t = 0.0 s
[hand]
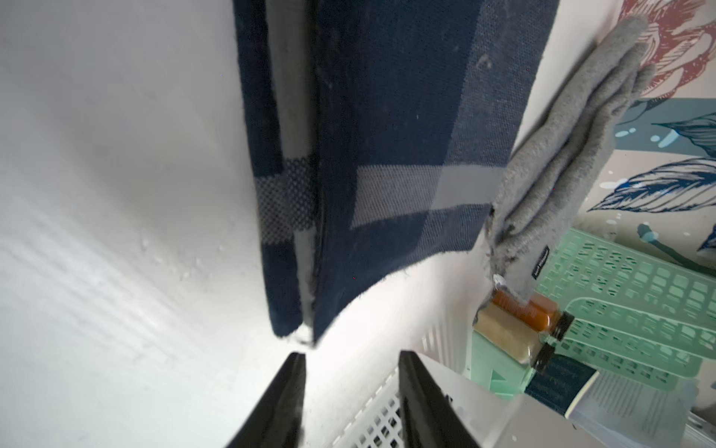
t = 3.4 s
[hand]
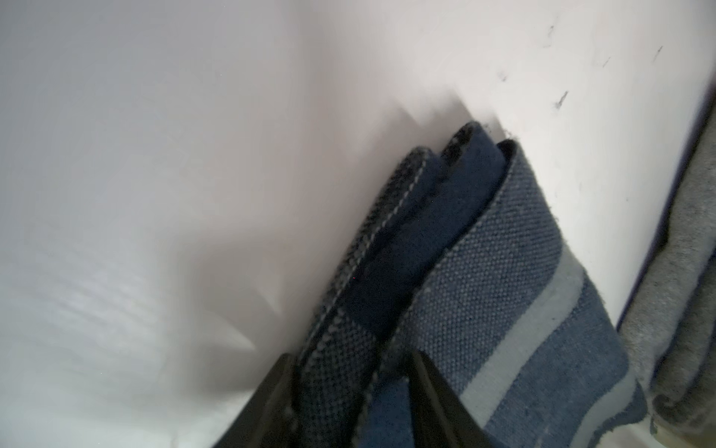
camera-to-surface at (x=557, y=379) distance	15 cm
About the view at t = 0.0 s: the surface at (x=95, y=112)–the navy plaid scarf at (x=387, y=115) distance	10 cm
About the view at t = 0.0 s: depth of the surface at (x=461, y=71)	14 cm
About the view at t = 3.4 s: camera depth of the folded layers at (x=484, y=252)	9 cm
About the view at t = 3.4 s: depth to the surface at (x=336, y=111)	8 cm
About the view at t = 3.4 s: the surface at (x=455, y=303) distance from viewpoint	9 cm
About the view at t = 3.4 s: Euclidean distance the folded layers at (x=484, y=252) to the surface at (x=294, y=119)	8 cm
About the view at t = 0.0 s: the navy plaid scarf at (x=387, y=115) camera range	12 cm
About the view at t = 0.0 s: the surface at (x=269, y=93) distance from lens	10 cm
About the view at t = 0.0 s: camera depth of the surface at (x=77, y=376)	10 cm
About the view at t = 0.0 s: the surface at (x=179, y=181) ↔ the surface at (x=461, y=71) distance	15 cm
